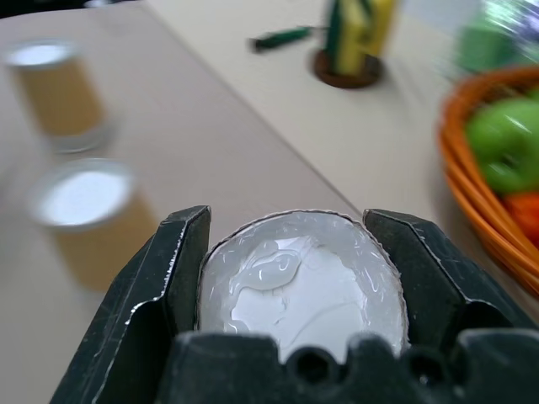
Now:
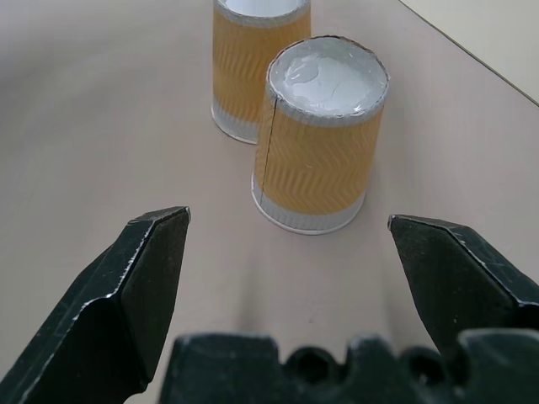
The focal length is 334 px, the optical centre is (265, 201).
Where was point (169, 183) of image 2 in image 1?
[14, 358]
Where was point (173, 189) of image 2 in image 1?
[17, 365]
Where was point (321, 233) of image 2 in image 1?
out of view
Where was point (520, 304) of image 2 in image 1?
on the gripper
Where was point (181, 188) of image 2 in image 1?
[26, 362]
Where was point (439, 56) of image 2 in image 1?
[315, 184]
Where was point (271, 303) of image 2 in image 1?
out of view
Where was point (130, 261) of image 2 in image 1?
on the gripper
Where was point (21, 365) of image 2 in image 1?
on the gripper
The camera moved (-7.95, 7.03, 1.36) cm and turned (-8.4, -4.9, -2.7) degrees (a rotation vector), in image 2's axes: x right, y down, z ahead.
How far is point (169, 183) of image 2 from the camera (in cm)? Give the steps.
Same point in image 1: (14, 358)
Lens distortion: small
Without the rotation = (14, 358) rotated by (8.4, 4.9, 2.7) degrees = (62, 285)
Shift in x = 62 - 169 = -107 px
Pixels from centre = 62 - 265 = -203 px
Depth = (focal length * move right - pixels from centre * move ahead) / shift = (334 * (-7.95) - (-203) * 1.36) / (-107) = (-2655.3 - (-276.08)) / (-107) = -2379.22 / (-107) = 22.2 cm
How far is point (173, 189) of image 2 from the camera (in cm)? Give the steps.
Same point in image 1: (17, 365)
Lens distortion: small
Without the rotation = (17, 365) rotated by (8.4, 4.9, 2.7) degrees = (65, 291)
Shift in x = 65 - 173 = -108 px
Pixels from centre = 65 - 265 = -200 px
Depth = (focal length * move right - pixels from centre * move ahead) / shift = (334 * (-7.95) - (-200) * 1.36) / (-108) = (-2655.3 - (-272)) / (-108) = -2383.3 / (-108) = 22.1 cm
